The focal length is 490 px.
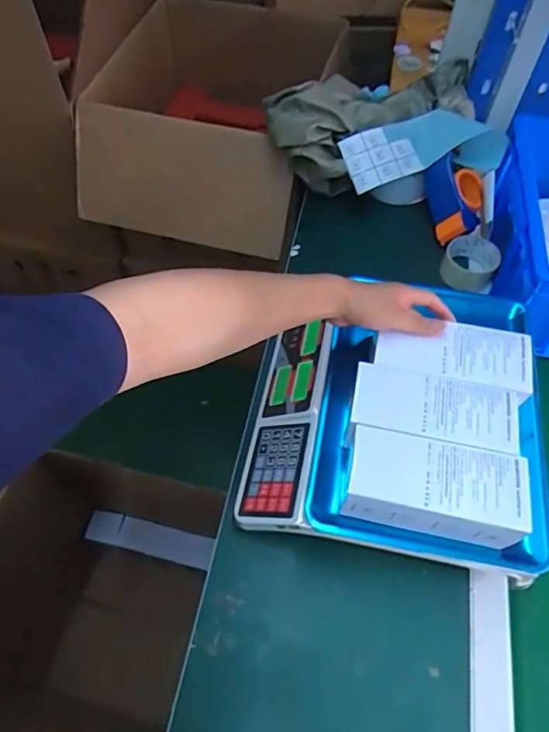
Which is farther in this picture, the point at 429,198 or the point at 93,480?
the point at 93,480

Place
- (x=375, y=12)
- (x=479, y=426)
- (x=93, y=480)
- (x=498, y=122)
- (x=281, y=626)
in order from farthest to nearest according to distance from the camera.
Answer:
(x=375, y=12) > (x=93, y=480) > (x=498, y=122) > (x=281, y=626) > (x=479, y=426)

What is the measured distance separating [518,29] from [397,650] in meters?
0.952

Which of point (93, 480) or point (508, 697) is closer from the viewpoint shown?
point (508, 697)

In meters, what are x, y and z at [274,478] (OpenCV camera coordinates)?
(0.000, 0.133, 0.578)

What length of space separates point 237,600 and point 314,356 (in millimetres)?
307

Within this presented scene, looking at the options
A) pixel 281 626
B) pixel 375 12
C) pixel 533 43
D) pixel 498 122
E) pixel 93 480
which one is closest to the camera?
pixel 281 626

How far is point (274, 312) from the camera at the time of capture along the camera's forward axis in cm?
43.8

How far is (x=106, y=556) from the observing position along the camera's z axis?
4.047 feet

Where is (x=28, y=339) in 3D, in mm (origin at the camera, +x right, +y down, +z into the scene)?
(-140, -15, 278)

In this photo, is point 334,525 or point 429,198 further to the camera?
point 429,198

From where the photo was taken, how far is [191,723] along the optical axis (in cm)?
50.9

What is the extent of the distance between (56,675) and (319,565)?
989 millimetres

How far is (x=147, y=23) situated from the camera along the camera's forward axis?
104.1 centimetres

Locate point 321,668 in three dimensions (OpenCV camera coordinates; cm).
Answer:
(5.1, 32.9, 53.3)

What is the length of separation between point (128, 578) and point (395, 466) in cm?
102.4

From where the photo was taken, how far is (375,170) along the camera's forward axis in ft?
2.800

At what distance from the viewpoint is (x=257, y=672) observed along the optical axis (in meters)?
0.531

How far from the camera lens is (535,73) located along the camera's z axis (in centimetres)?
85.4

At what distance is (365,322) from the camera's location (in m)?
0.516

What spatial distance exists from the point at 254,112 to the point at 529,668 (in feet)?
4.184

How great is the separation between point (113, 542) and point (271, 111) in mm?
986

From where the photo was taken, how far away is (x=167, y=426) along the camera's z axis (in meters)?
1.117
